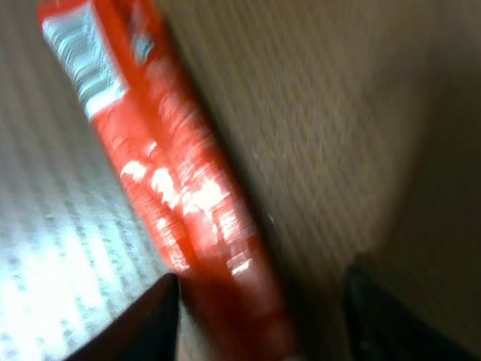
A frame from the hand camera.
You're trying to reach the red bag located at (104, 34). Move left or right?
left

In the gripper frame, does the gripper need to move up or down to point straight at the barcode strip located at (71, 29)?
up

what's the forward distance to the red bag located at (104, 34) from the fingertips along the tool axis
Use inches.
1.2 in

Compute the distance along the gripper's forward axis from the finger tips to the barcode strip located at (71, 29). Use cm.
3.3 cm

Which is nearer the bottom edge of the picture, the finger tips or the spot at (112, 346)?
the spot at (112, 346)

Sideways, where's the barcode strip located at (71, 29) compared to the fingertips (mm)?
54 mm left

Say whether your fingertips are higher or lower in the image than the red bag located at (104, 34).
lower

